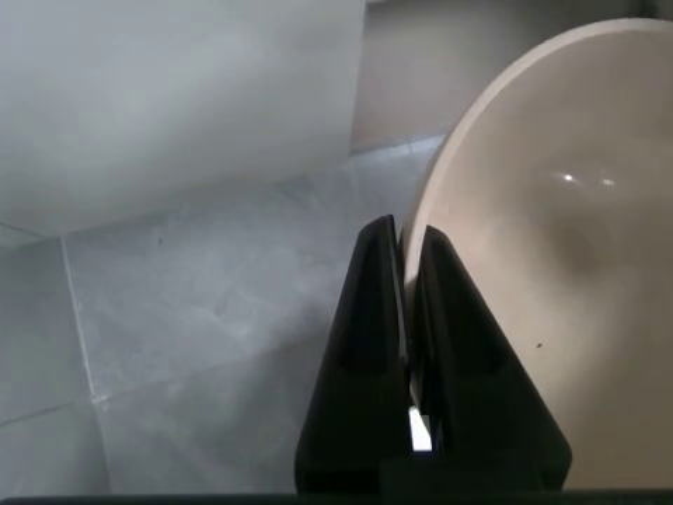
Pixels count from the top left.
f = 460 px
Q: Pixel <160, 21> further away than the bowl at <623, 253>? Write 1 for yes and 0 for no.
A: 1
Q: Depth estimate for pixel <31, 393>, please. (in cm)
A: 54.4cm
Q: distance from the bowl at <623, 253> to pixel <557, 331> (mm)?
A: 37mm
